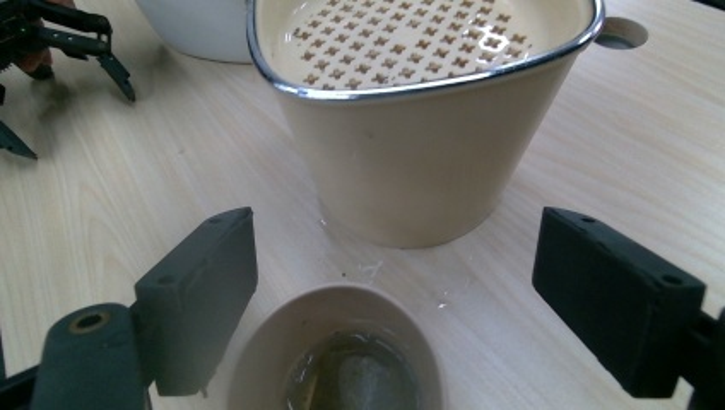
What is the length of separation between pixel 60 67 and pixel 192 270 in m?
0.471

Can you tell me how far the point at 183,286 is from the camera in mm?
65

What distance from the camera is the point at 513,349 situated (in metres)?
0.195

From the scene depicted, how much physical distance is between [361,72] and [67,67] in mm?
394

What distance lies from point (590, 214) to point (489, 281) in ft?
0.266

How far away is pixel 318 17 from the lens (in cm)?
20.5

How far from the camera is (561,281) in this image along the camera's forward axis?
8.6 centimetres

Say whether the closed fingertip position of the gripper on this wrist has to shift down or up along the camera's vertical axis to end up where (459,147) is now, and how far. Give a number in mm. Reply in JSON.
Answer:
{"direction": "up", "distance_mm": 30}

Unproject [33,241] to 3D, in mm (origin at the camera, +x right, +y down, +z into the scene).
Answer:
(-241, 27, 271)

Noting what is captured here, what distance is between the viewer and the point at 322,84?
17.3 cm

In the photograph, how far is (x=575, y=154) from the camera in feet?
0.852

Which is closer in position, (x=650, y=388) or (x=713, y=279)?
(x=650, y=388)

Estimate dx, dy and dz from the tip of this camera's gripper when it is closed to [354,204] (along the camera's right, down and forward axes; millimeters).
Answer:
(-13, -7, 91)

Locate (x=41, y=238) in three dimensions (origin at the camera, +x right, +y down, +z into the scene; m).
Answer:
(-0.236, 0.025, 0.271)

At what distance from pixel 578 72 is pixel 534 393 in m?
0.255

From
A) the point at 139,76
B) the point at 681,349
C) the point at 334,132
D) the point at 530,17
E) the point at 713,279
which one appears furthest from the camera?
the point at 139,76

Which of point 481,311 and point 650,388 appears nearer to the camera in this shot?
point 650,388

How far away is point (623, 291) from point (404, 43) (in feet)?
0.497

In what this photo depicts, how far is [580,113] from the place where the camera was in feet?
0.919

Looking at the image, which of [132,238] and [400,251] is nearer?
[400,251]

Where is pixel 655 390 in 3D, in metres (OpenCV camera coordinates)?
(0.053, 0.034, 0.067)

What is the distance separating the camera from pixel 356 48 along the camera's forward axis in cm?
18.9

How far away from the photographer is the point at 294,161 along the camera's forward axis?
28.6 centimetres

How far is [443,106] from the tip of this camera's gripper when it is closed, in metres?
0.051

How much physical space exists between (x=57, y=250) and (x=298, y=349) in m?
0.217

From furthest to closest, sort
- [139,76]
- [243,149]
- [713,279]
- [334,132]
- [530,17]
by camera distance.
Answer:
1. [139,76]
2. [243,149]
3. [713,279]
4. [530,17]
5. [334,132]

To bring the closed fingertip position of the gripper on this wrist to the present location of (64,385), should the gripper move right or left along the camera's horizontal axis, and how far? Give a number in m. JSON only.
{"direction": "left", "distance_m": 0.048}
